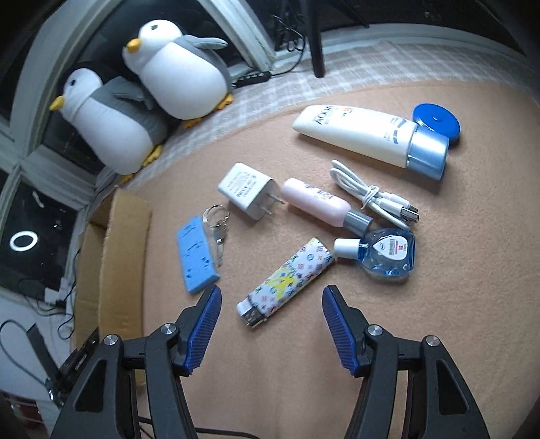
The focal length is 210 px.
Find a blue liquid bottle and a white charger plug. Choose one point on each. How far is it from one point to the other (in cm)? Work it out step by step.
Blue liquid bottle: pixel (384, 258), depth ≈ 11.6 cm
White charger plug: pixel (246, 190), depth ≈ 17.2 cm
Difference across the image ≈ 10.5 cm
Depth difference = 17.2 - 11.6 = 5.6 cm
Total distance = √(difference across the image² + depth difference²) = √(10.5² + 5.6²) = 11.9 cm
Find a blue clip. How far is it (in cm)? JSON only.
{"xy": [197, 258], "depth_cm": 19.4}
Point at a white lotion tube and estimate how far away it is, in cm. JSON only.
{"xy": [367, 137], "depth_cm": 13.8}
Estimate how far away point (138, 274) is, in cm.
22.7
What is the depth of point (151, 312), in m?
0.21
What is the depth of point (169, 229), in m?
0.24
